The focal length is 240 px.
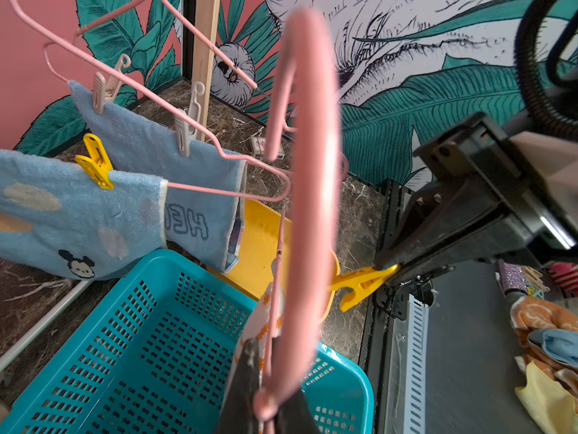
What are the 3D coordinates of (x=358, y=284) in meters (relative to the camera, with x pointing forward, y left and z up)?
(0.178, -0.047, -0.044)

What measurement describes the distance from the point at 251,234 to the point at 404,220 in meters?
0.351

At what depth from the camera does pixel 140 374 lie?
12.67 inches

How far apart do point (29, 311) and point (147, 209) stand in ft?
0.925

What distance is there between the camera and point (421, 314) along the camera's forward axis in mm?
562

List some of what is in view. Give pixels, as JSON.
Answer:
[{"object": "hanger", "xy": [310, 150]}]

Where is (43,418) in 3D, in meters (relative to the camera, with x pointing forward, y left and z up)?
(0.225, 0.252, -0.194)

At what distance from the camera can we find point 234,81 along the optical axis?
758mm

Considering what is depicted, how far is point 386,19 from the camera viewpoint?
55.5 cm

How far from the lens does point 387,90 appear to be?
642 millimetres

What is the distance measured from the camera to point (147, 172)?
0.316 m

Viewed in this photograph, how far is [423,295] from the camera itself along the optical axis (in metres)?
0.588

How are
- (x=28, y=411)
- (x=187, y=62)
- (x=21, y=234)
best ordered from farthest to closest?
(x=187, y=62), (x=21, y=234), (x=28, y=411)

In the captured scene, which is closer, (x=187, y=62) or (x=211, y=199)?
(x=211, y=199)

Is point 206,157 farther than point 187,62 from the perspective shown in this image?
No

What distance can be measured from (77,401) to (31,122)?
1.566ft

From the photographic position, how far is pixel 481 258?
0.537 feet

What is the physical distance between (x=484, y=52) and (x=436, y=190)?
1.847 feet
